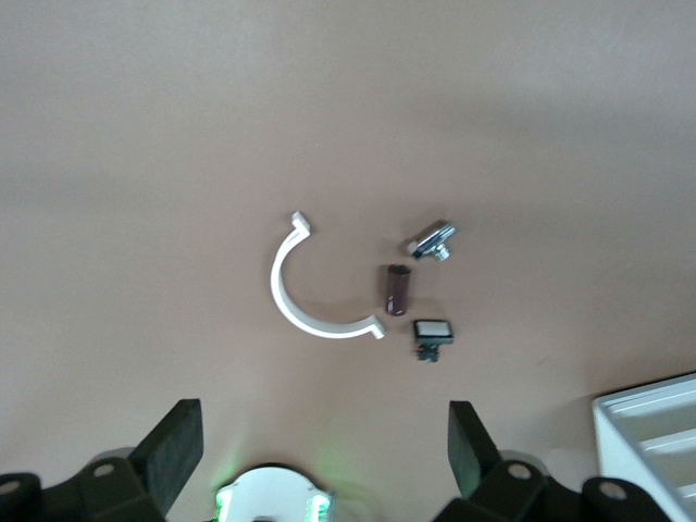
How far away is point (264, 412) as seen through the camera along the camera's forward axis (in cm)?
64.6

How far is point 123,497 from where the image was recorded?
97 millimetres

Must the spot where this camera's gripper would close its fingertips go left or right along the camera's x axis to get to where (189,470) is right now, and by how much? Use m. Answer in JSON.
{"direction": "left", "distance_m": 0.044}

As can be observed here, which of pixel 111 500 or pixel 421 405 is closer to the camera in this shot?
pixel 111 500

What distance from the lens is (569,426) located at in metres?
0.666

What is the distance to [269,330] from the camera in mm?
581

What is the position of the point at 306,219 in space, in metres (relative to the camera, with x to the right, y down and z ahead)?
(-0.055, -0.057, 0.514)

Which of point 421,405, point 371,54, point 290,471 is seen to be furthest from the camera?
point 290,471

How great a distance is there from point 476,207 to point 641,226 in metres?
0.212

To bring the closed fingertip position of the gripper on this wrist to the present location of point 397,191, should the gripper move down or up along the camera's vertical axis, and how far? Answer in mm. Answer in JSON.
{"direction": "up", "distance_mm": 150}

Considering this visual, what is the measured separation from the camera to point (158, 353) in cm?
59.7

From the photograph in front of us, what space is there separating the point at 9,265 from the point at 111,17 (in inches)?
13.38

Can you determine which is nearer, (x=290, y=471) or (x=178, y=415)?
(x=178, y=415)

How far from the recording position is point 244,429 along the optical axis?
2.165 feet

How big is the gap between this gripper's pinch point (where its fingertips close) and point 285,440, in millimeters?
561

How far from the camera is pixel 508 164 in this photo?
0.487m

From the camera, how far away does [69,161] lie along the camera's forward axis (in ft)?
1.577

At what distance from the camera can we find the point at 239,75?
1.457ft

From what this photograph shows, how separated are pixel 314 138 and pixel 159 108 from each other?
0.172 m

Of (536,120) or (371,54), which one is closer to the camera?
(371,54)

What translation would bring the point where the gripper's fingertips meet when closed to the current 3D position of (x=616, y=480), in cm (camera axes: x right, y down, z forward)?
(7.4, -1.1, -6.4)

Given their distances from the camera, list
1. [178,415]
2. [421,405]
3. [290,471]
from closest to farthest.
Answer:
[178,415] → [421,405] → [290,471]

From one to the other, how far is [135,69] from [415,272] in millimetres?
393

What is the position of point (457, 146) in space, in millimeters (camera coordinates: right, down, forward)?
(120, -136, 478)

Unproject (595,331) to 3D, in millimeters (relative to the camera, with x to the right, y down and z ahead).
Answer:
(343, 92, 589)

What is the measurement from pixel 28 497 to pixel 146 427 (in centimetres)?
64.0

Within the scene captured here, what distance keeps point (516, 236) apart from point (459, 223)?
2.95 inches
